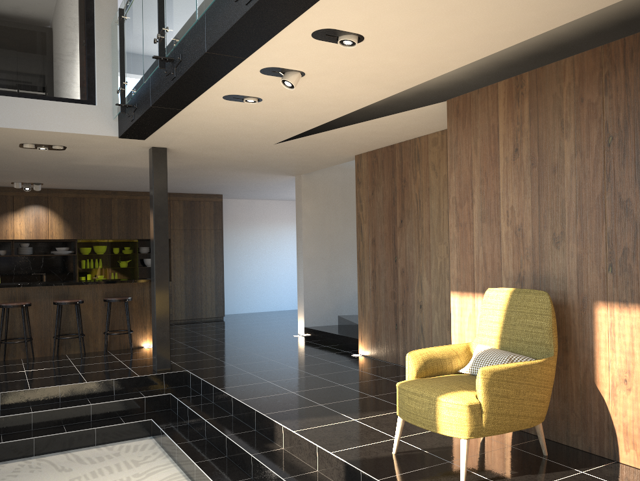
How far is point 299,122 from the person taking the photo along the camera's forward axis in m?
5.81

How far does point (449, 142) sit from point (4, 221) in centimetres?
871

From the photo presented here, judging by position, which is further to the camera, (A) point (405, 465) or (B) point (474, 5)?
(A) point (405, 465)

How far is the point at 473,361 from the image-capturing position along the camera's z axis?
4.01 meters

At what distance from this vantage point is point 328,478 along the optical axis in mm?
3948

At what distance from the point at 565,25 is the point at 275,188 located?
7.84 meters

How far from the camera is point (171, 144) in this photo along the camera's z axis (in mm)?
6813

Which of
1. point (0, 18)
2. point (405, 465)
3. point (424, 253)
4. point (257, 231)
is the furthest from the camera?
point (0, 18)

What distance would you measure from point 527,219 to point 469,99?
1.18 m

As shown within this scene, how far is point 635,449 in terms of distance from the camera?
3572 millimetres

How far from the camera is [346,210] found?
9860 mm

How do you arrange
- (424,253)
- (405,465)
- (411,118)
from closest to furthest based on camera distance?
1. (405,465)
2. (411,118)
3. (424,253)

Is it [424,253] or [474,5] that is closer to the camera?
[474,5]

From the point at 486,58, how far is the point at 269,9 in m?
2.55

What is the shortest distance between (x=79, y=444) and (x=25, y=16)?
2567 centimetres

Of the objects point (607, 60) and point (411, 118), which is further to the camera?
point (411, 118)

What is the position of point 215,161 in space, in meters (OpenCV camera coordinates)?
(-1.46, -1.11, 8.10)

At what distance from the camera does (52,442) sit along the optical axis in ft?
18.5

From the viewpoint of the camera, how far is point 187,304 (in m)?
12.0

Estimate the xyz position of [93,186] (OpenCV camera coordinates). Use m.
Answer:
(-4.21, -0.99, 10.70)

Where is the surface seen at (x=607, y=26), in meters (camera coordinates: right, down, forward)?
(2.12, -1.58, 4.29)

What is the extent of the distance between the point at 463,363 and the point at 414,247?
2.66 m

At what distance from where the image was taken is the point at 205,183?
415 inches
